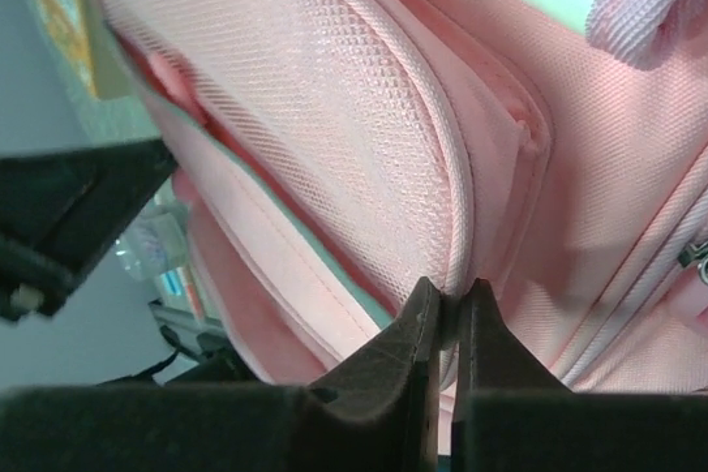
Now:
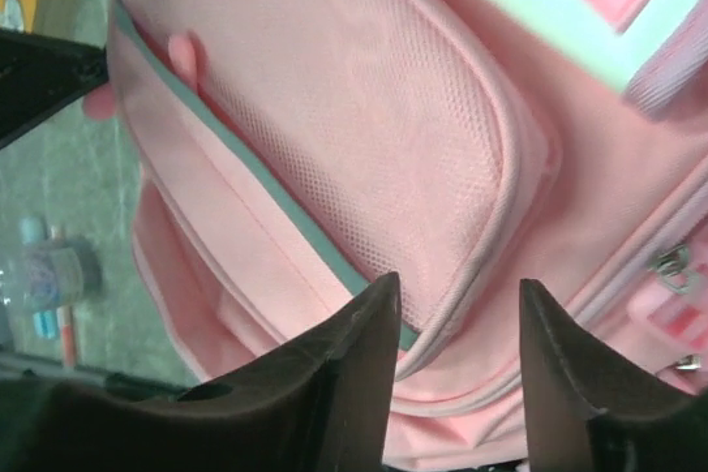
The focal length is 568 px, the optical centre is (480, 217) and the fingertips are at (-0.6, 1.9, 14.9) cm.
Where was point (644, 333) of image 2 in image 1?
[695, 335]
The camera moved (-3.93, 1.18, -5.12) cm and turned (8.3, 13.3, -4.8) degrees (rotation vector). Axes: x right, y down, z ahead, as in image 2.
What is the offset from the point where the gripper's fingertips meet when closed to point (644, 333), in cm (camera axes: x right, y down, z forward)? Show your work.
In image 1: (695, 335)
Lens distortion: small
With the camera's turn undone = (695, 335) rotated by (-8.3, -13.3, 4.8) degrees = (546, 427)
Shift in x = 546 - 644 = -98 px
Pixels from centre = 546 - 480 = 66 px
Depth = (focal length * move right - pixels from centre * move ahead) / shift = (568 * (-3.93) - 66 * (-5.12)) / (-98) = (-2232.24 - (-337.92)) / (-98) = -1894.32 / (-98) = 19.3 cm
Right of the camera = (x - centre x) * depth / focal length = (644 - 480) * 19.3 / 568 = 5.6 cm
Down from the camera = (y - centre y) * depth / focal length = (333 - 217) * 19.3 / 568 = 3.9 cm
Offset = (right, down, depth) - fingertips = (5.6, 3.9, 19.3) - (-0.6, 1.9, 14.9) = (6.2, 2.0, 4.4) cm
If I closed now, would that point be between the fingertips? no
